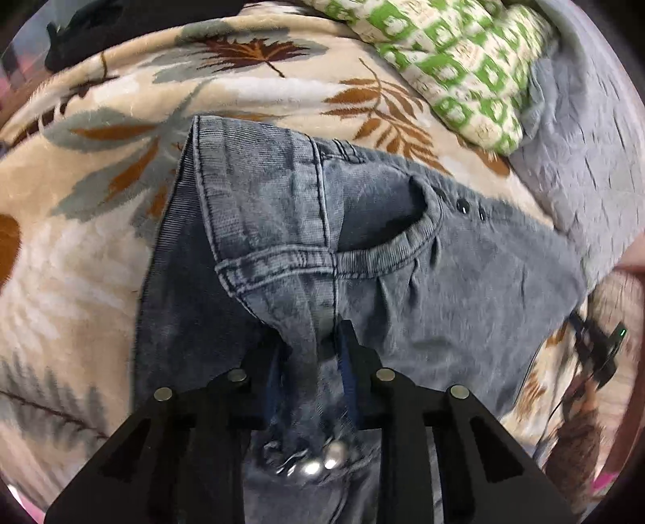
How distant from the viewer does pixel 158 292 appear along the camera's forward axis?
0.106 meters

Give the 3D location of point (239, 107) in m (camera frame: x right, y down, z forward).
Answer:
(-0.047, -0.103, 0.134)

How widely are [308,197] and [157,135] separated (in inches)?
4.18

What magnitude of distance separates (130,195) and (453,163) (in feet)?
0.908

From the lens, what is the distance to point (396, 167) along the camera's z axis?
0.488 feet

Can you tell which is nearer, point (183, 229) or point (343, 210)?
point (183, 229)

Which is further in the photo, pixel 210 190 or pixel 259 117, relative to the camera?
pixel 259 117

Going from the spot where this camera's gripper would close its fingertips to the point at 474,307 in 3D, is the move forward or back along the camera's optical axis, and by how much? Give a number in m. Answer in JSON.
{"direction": "forward", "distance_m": 0.029}

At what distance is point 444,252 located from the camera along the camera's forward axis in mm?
161

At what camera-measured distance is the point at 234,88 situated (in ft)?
0.406

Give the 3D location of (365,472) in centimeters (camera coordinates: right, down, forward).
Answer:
(3.1, 11.8, 10.1)

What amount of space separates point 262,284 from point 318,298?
0.028 metres

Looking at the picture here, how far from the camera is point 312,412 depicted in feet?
0.342

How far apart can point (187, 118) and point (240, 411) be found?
15.9 cm

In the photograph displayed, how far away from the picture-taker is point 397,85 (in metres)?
0.201

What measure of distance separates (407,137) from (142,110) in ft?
0.679

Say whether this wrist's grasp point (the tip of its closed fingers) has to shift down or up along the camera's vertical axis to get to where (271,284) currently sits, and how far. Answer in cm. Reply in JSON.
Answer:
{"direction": "up", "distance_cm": 2.6}

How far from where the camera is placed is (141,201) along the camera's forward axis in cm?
11.3

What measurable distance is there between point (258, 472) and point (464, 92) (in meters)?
0.352

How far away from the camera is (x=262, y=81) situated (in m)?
0.131

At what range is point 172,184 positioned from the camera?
0.122 meters

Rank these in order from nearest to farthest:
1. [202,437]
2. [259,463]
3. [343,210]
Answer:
1. [202,437]
2. [259,463]
3. [343,210]

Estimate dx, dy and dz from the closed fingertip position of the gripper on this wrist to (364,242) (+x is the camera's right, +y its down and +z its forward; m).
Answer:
(0.030, -0.046, 0.005)

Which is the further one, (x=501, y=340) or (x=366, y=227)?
(x=501, y=340)

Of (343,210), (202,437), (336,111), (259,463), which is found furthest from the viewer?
(336,111)

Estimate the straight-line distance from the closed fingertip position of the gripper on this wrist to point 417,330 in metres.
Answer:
0.064

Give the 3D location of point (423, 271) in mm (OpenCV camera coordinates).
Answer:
(72, 5, 147)
